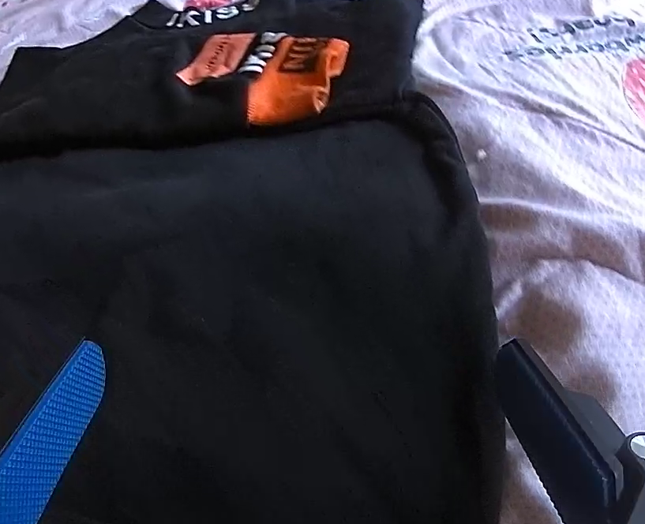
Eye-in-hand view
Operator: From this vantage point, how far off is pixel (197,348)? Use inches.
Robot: 8.5 inches
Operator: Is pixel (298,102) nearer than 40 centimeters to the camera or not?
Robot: yes
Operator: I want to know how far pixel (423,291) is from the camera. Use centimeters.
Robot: 20.9 centimeters
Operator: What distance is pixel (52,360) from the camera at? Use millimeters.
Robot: 223 millimeters
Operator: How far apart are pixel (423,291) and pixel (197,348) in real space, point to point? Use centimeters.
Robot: 10.5 centimeters
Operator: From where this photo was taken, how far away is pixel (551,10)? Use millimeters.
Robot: 352 millimeters
